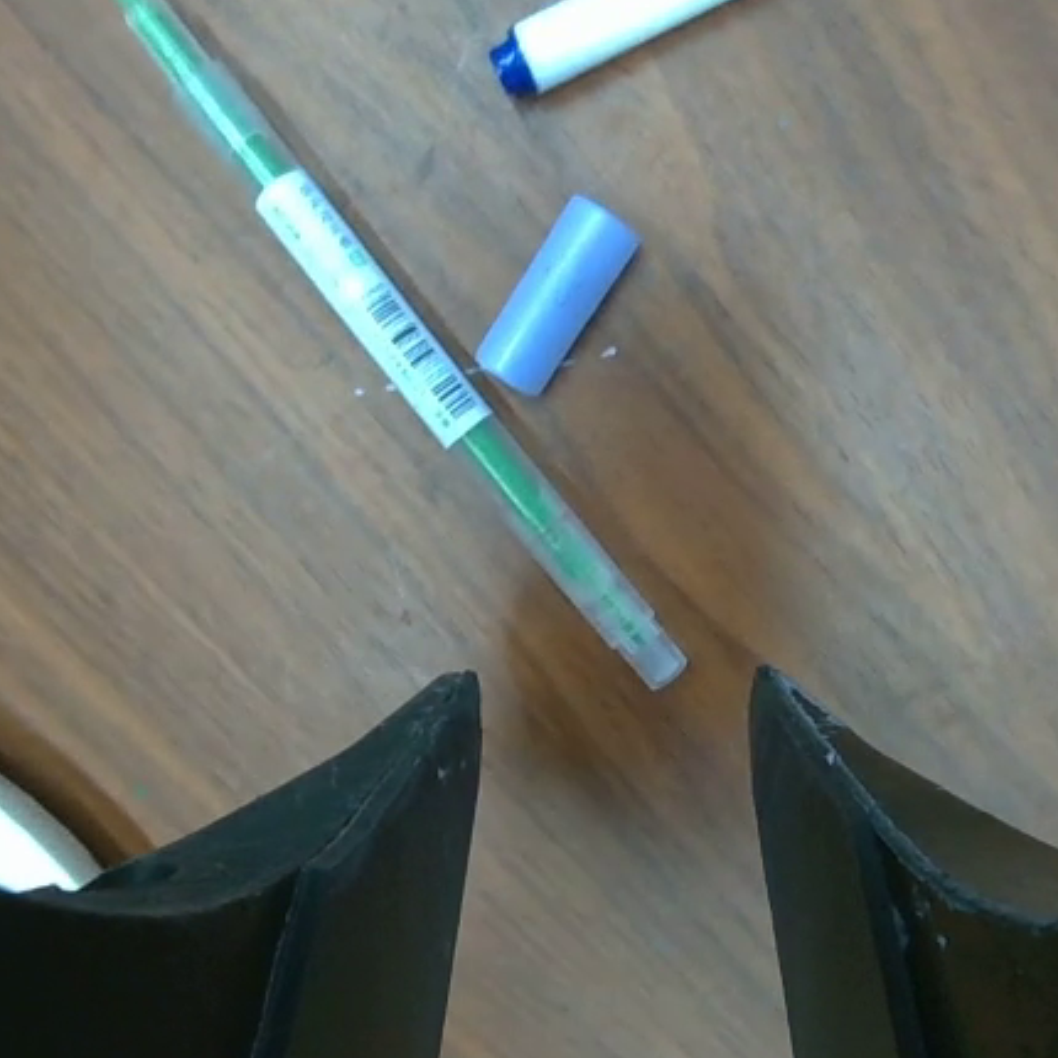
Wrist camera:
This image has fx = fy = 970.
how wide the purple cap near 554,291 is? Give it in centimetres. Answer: About 1.3 cm.
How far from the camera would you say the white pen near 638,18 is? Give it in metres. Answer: About 0.143 m from the camera.
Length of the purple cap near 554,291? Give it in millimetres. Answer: Maybe 30 mm.
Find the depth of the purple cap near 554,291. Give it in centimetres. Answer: Approximately 15.0 cm.
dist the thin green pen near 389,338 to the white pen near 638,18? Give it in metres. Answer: My estimate is 0.061 m.
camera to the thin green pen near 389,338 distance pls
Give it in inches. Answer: About 6.0 in from the camera.
